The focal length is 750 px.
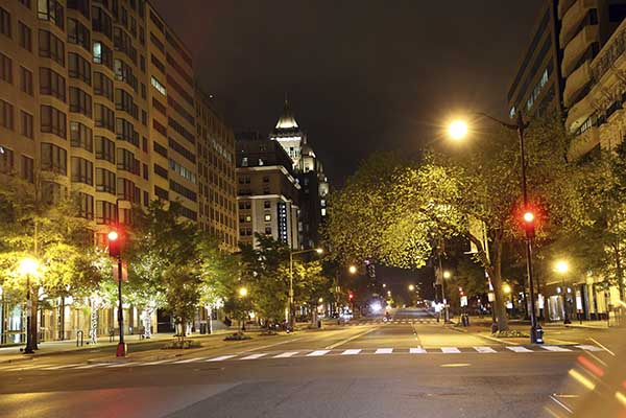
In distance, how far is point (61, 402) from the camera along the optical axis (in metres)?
15.7

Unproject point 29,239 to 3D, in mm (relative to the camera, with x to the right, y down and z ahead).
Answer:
(-16470, 1790, 43719)

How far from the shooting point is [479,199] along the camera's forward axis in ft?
119

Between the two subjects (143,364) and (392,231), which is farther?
(392,231)

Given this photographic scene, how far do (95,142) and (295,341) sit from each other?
1531 inches

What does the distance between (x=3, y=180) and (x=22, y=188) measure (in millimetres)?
9149

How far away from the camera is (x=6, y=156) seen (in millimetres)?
57812

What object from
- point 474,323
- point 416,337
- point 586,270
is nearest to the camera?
point 416,337

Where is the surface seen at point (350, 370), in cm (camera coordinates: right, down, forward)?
(101, 439, 2047)

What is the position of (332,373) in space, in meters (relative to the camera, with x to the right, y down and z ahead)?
(0.51, 4.30, 19.69)

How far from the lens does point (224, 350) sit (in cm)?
3809

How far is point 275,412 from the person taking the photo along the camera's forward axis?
12.6 meters

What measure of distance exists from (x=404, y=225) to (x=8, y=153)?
3535cm

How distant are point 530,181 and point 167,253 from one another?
84.2 feet

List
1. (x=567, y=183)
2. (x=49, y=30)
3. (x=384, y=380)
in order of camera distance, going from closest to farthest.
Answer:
(x=384, y=380) → (x=567, y=183) → (x=49, y=30)

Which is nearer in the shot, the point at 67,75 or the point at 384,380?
the point at 384,380

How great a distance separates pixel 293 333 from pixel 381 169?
32.2 metres

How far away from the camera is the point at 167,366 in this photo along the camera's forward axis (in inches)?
1057

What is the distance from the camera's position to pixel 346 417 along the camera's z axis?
11.8 metres

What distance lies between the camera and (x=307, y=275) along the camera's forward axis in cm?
7981

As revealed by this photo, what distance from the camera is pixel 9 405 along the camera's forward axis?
51.6ft

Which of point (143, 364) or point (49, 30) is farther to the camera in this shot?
point (49, 30)

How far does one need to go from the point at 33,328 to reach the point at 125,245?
484 inches
